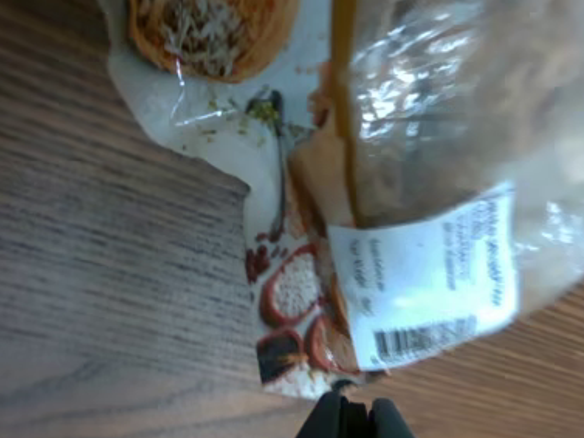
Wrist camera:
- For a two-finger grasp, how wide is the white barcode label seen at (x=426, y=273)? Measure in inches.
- 1.5 inches
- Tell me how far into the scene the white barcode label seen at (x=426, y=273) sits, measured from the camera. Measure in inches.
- 4.2 inches
